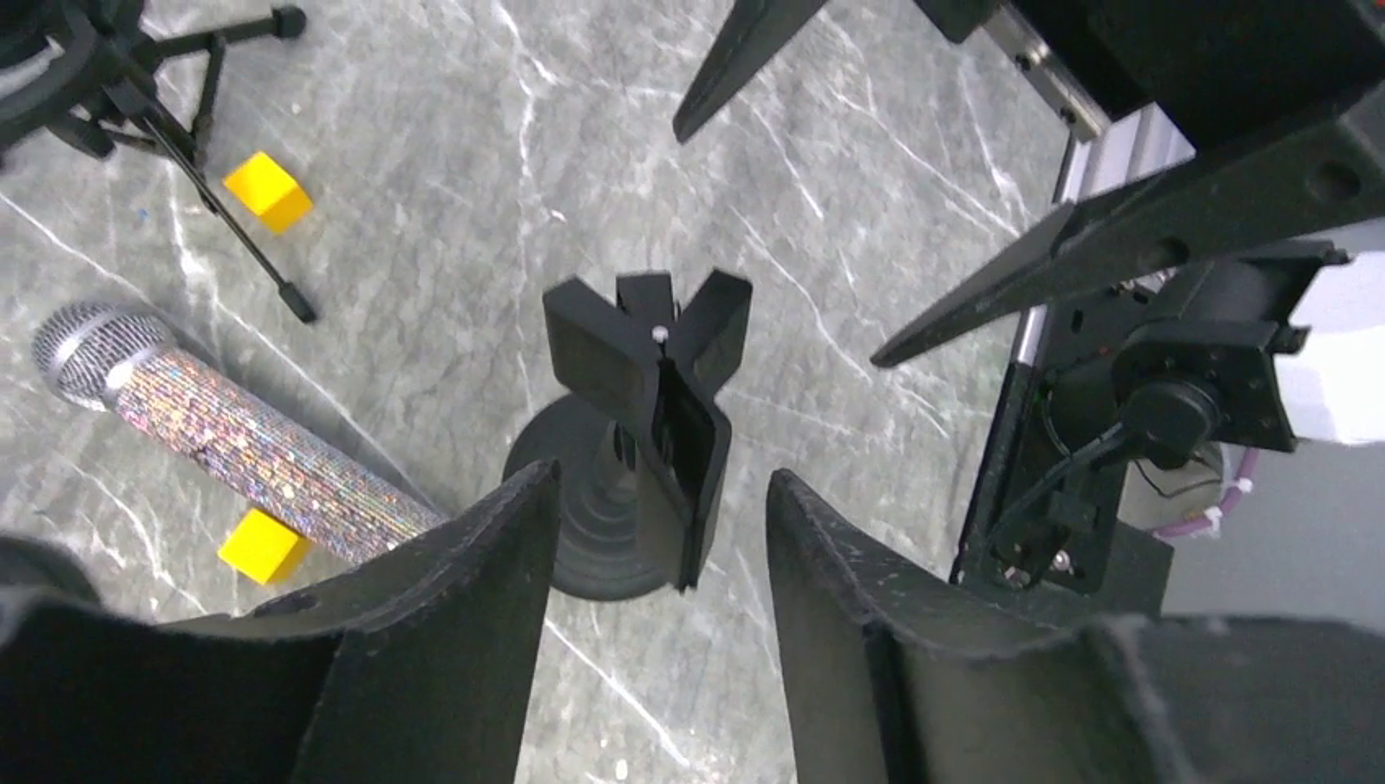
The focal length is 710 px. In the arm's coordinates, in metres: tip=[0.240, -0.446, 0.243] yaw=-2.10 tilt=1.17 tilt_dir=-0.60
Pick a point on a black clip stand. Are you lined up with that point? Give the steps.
Black clip stand: pixel (660, 490)
Spot straight below the gripper: (660, 481)
Error right in the picture ≈ 0.001 m
Error up in the picture ≈ -0.002 m
Picture right, in the arm's axes = (cos(yaw), sin(yaw)) = (cos(-2.10), sin(-2.10)) = (-0.505, -0.863)
Picture up, in the arm's axes = (-sin(yaw), cos(yaw)) = (0.863, -0.505)
Move = error right × picture right + error up × picture up = 0.001 × (-0.505, -0.863) + (-0.002) × (0.863, -0.505) = (-0.002, 0.000) m
New position = tip + move = (0.240, -0.446) + (-0.002, 0.000) = (0.238, -0.446) m
Distance to move = √((-0.002)² + 0.000²) = 0.002 m
Lined up (within 0.02 m)? 0.002 < 0.02, so yes
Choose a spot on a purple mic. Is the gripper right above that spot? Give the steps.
Purple mic: pixel (113, 363)
Spot straight below the gripper: (660, 481)
Error right in the picture ≈ -0.215 m
Error up in the picture ≈ 0.068 m
Picture right, in the arm's axes = (cos(yaw), sin(yaw)) = (cos(-2.10), sin(-2.10)) = (-0.505, -0.863)
Picture up, in the arm's axes = (-sin(yaw), cos(yaw)) = (0.863, -0.505)
Move = error right × picture right + error up × picture up = -0.215 × (-0.505, -0.863) + 0.068 × (0.863, -0.505) = (0.167, 0.151) m
New position = tip + move = (0.240, -0.446) + (0.167, 0.151) = (0.407, -0.295) m
Distance to move = √(0.167² + 0.151²) = 0.225 m
Lined up (within 0.02 m)? 0.225 ≥ 0.02, so no
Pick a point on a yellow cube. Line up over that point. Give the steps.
Yellow cube: pixel (271, 195)
Spot straight below the gripper: (660, 481)
Error right in the picture ≈ -0.173 m
Error up in the picture ≈ 0.164 m
Picture right, in the arm's axes = (cos(yaw), sin(yaw)) = (cos(-2.10), sin(-2.10)) = (-0.505, -0.863)
Picture up, in the arm's axes = (-sin(yaw), cos(yaw)) = (0.863, -0.505)
Move = error right × picture right + error up × picture up = -0.173 × (-0.505, -0.863) + 0.164 × (0.863, -0.505) = (0.229, 0.066) m
New position = tip + move = (0.240, -0.446) + (0.229, 0.066) = (0.469, -0.380) m
Distance to move = √(0.229² + 0.066²) = 0.238 m
Already lined up (within 0.02 m)? 0.238 ≥ 0.02, so no
